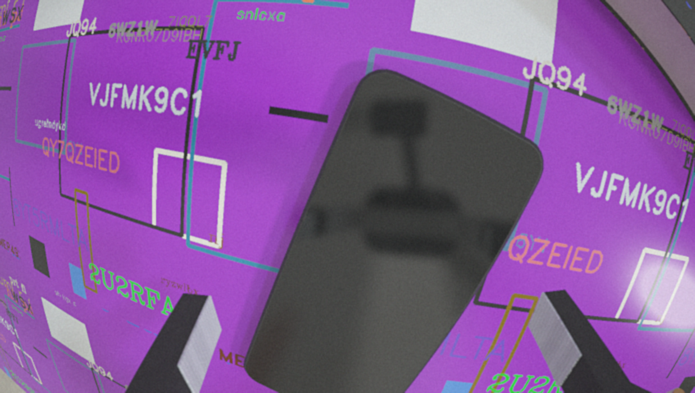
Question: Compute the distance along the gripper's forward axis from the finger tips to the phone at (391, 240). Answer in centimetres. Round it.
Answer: 4cm

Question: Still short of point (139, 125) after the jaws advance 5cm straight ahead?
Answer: yes

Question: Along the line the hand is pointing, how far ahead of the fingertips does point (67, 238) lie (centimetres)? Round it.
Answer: 7cm

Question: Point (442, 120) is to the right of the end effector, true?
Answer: yes

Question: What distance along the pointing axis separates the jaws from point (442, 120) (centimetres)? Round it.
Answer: 5cm

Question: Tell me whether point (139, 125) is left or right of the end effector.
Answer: left

